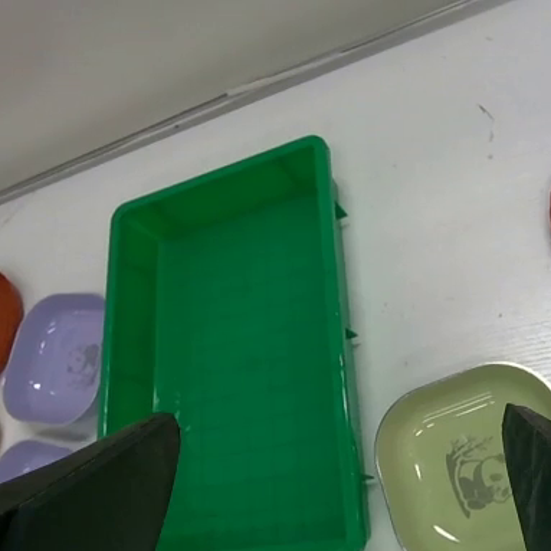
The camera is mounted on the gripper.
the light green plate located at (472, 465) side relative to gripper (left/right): right
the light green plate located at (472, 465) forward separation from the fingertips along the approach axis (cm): 13
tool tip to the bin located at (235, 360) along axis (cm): 26
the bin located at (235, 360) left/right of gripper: left
